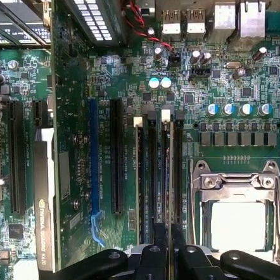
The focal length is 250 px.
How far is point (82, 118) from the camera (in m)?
0.173
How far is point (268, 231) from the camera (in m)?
0.199
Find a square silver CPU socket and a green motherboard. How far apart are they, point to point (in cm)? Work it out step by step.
Square silver CPU socket: pixel (239, 213), depth ≈ 19.6 cm
Green motherboard: pixel (231, 83), depth ≈ 19.7 cm
Difference across the image ≈ 10.3 cm
Depth difference = 19.7 - 19.6 = 0.1 cm
Distance = sqrt(difference across the image^2 + depth difference^2) = sqrt(10.3^2 + 0.1^2) = 10.3 cm
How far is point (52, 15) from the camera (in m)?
0.127
